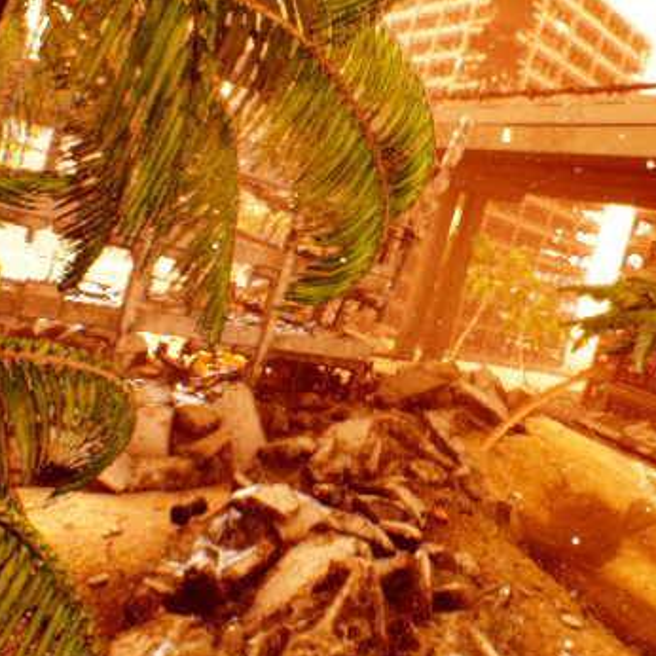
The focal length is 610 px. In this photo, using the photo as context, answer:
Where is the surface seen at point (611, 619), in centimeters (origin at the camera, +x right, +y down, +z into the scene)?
(946, 956, 1988)

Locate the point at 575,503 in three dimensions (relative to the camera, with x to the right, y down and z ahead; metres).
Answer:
(11.71, 8.14, 27.92)

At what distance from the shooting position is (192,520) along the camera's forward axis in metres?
17.0

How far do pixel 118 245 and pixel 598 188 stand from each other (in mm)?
28725

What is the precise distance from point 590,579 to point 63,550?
18.7 meters

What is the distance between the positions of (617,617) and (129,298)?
19354 mm

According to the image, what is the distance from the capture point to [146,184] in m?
2.30

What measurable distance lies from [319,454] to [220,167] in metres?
16.3

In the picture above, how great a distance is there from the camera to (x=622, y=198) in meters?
36.9

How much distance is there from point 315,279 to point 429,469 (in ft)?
56.9

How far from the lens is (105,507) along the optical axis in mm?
16645

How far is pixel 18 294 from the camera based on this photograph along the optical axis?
19.4 meters

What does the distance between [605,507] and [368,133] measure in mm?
29221

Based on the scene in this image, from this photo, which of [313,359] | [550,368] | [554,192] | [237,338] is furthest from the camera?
[550,368]

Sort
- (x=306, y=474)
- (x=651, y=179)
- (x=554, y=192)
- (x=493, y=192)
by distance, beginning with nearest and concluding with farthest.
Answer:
(x=306, y=474) → (x=651, y=179) → (x=554, y=192) → (x=493, y=192)

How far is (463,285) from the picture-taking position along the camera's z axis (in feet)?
148

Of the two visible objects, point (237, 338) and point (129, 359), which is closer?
point (237, 338)

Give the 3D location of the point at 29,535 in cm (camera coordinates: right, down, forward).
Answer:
(-114, 79, 269)

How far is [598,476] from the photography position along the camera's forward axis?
30.2 meters

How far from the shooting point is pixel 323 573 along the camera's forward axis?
535 inches

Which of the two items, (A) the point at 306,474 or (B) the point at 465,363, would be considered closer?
(A) the point at 306,474

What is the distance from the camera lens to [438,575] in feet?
51.2

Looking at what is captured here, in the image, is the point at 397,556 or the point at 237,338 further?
the point at 237,338
